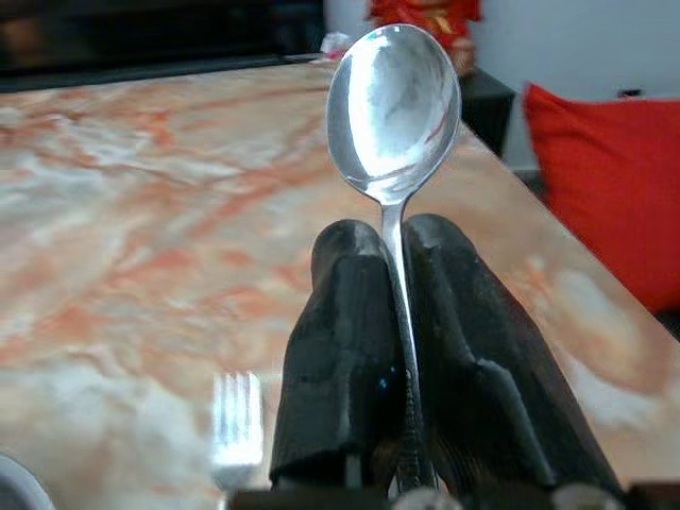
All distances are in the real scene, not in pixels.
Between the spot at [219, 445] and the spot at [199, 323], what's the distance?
9.0 centimeters.
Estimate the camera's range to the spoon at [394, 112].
11.8 centimeters.
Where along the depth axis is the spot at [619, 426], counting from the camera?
21.3 centimeters.
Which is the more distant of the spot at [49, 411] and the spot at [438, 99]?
The spot at [49, 411].
